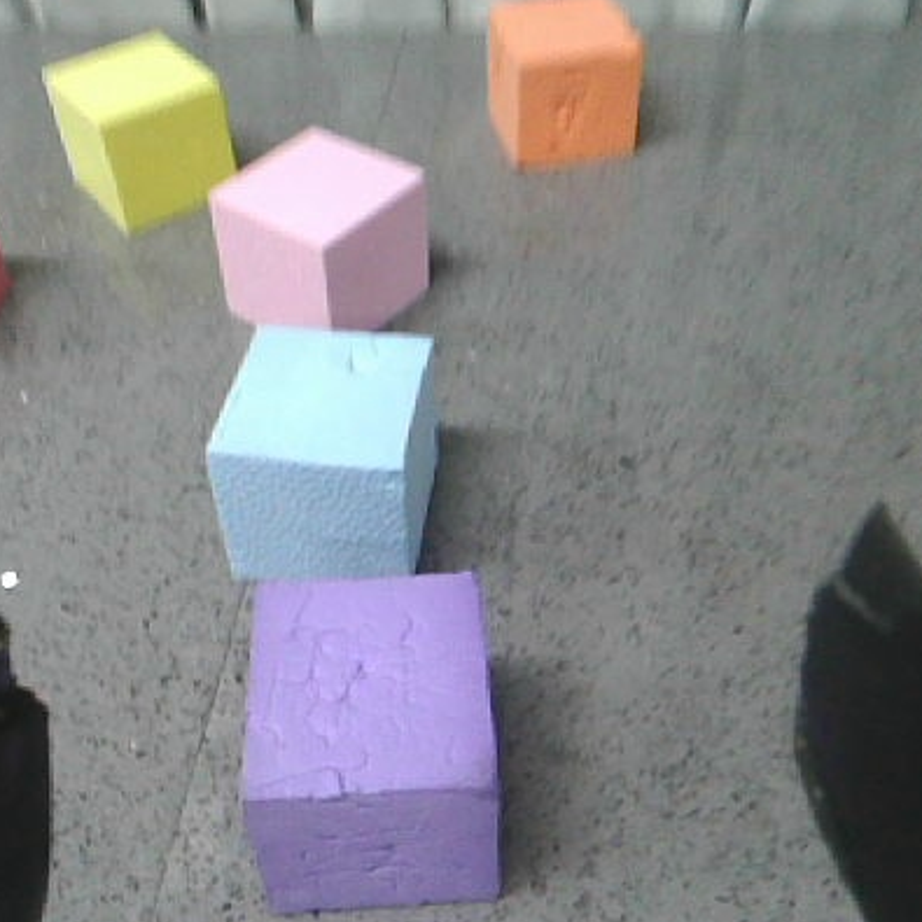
If the top block at <566, 47> started tipping sideways toward the yellow cube at <141, 108>, which side of the top block at <566, 47>, right or left as the camera sees it, would need a brace? Answer in JSON.

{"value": "left"}

Consider two claims. First: the textured purple cube at <367, 771> is farther from the lens than the yellow cube at <141, 108>. Second: the yellow cube at <141, 108> is farther from the lens than the textured purple cube at <367, 771>. Which one is correct, the first claim or the second claim? Answer in JSON.

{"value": "the second claim"}

If the textured purple cube at <367, 771> and the top block at <566, 47> swapped places, would the textured purple cube at <367, 771> end up farther left in the picture? Answer in JSON.

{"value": "no"}

If the yellow cube at <141, 108> rolls and bumps the textured purple cube at <367, 771>, does the textured purple cube at <367, 771> get pushed left or right as the camera sees it? Answer in JSON.

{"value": "right"}

To back away from the pebbly blue block at <320, 456>, should the gripper move toward the left or right side of the image? Answer in JSON.

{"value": "right"}

Moving the yellow cube at <141, 108> and the textured purple cube at <367, 771> only sideways so that one eclipses the other as seen from the camera, which does the eclipsing, the textured purple cube at <367, 771> or the yellow cube at <141, 108>? Answer in JSON.

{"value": "the textured purple cube"}

